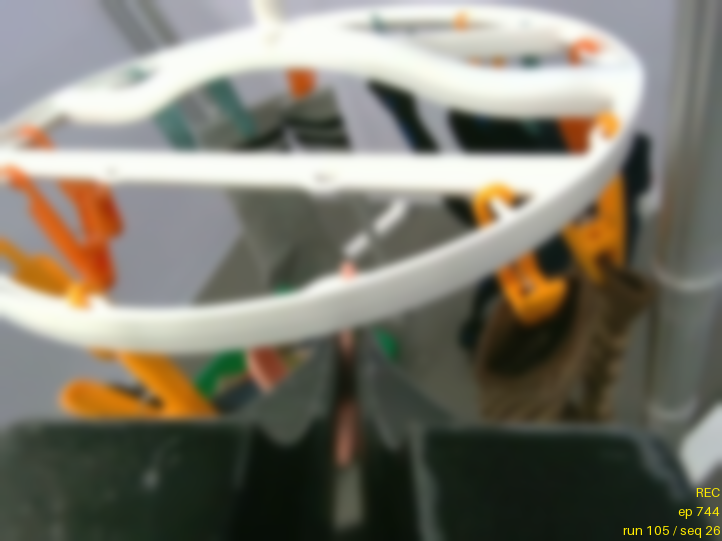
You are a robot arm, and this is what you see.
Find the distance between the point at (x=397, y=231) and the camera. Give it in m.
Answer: 0.794m.
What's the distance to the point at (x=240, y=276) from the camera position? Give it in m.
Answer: 0.885m.
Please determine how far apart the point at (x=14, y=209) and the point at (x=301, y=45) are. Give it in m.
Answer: 0.694m.
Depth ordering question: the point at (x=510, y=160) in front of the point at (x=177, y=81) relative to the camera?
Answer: Yes.
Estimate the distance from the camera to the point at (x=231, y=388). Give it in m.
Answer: 0.668m.
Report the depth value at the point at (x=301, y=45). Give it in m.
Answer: 0.221m.
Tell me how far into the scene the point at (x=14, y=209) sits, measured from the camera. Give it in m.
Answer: 0.686m.
